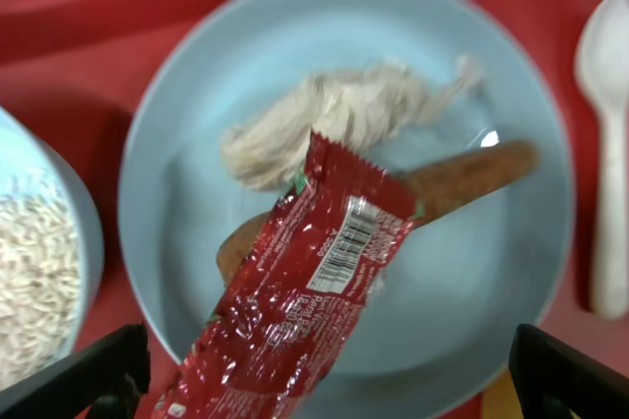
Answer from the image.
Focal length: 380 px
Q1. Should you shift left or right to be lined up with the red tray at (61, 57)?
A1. left

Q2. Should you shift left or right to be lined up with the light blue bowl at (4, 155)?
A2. left

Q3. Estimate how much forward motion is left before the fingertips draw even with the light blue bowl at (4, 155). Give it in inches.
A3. approximately 2.2 in

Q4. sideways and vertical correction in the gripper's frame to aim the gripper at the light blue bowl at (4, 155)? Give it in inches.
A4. left: 4.6 in, up: 1.2 in

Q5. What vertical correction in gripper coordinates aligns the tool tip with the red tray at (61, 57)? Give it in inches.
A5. up: 2.4 in

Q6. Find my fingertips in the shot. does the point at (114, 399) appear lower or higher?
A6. lower

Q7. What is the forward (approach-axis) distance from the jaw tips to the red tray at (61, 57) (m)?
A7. approximately 0.082 m

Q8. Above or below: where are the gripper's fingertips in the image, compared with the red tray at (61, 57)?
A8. below

